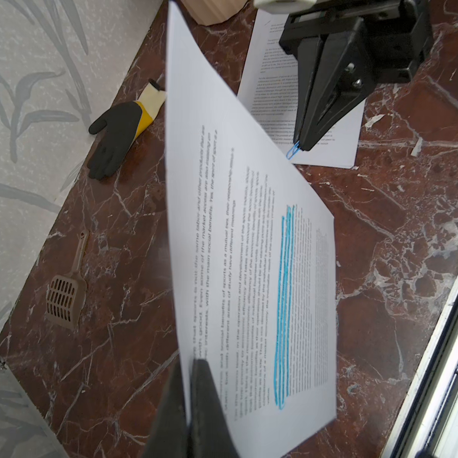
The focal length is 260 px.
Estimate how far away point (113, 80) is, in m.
0.66
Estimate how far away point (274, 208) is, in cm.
16.8
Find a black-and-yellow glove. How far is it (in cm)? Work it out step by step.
Pixel: (128, 118)
Edges: (88, 168), (152, 80)
Apparent span = √((152 - 88)² + (168 - 80)²) = 109 px
Real span ≈ 23.9 cm
Distance from the camera = focal length × real span / apparent span = 260 × 23.9 / 109 = 57.0 cm
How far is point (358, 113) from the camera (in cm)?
39.6
